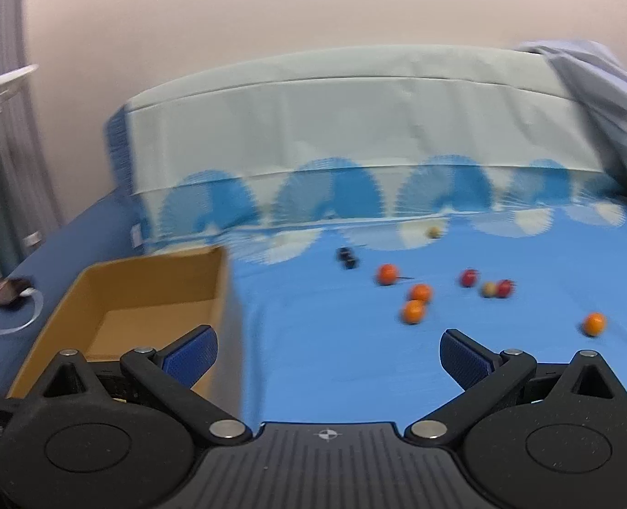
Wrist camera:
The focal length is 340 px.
Query: Camera distance of the backrest @ column 355, row 126? Answer in a sentence.
Result: The image puts the backrest @ column 355, row 126 at a depth of 0.767m.
Query: Distance of the lone orange fruit @ column 594, row 324 from the lens? Answer in a sentence.
Result: The depth of the lone orange fruit @ column 594, row 324 is 0.419m.
Query: What's the z-distance of the spot at pixel column 500, row 379 from the camera? Answer in a sentence.
Result: From the viewpoint of this photo, the spot at pixel column 500, row 379 is 0.072m away.
Query: How far is the spot at pixel column 238, row 340 from where the picture was taken? Answer in a sentence.
Result: From the viewpoint of this photo, the spot at pixel column 238, row 340 is 0.504m away.
